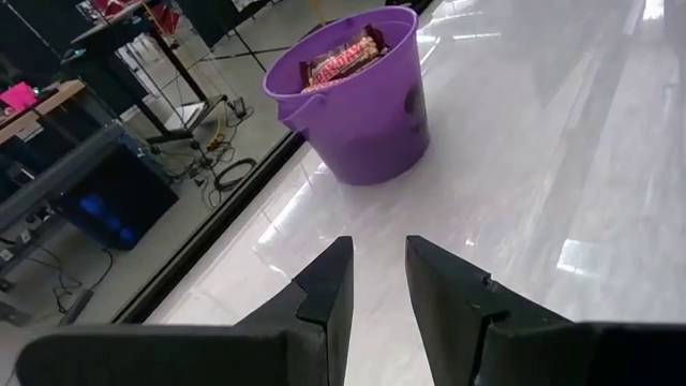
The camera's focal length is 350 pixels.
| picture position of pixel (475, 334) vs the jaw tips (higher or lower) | Lower. |
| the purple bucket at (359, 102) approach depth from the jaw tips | 177 millimetres. |
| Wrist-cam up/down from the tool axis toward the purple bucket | Up. |
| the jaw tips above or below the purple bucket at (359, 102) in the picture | Below. |
